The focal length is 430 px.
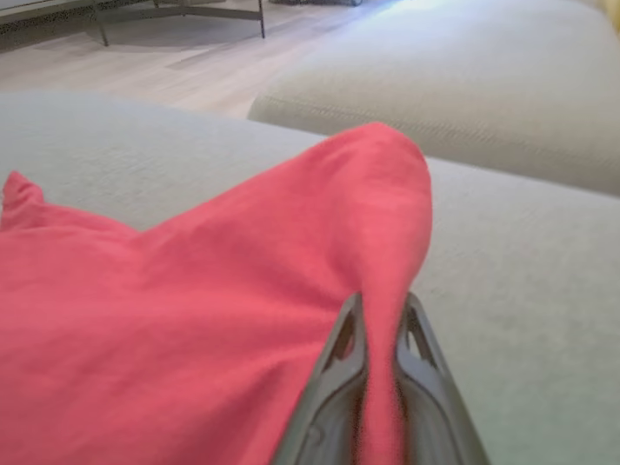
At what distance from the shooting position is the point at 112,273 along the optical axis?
0.156 m

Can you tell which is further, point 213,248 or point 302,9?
point 302,9

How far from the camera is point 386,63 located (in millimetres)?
606

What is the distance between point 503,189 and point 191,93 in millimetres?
1492

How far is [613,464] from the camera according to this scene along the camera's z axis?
0.124 metres

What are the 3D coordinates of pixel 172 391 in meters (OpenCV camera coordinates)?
(-0.034, 0.040, 0.110)

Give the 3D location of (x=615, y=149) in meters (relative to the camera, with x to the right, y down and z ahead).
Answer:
(0.341, -0.096, 0.444)

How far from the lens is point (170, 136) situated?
374 millimetres

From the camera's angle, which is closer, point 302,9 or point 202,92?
point 202,92

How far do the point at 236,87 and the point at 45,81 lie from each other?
2.288ft

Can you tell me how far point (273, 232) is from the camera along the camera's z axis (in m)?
0.132

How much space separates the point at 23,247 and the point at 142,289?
6.6cm

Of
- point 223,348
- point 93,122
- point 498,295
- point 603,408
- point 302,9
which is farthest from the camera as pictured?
point 302,9

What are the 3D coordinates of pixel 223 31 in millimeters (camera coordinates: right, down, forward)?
(-430, -1026, 2379)

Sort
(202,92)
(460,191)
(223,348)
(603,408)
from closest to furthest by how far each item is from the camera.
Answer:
(223,348), (603,408), (460,191), (202,92)

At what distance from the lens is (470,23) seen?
0.834 metres

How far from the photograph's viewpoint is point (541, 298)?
19.0cm

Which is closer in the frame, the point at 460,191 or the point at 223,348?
the point at 223,348

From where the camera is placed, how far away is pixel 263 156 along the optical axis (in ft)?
1.107

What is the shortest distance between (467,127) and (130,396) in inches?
18.58

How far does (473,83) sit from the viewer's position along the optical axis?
54.1 centimetres

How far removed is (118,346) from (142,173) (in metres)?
0.214

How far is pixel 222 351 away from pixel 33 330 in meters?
0.059
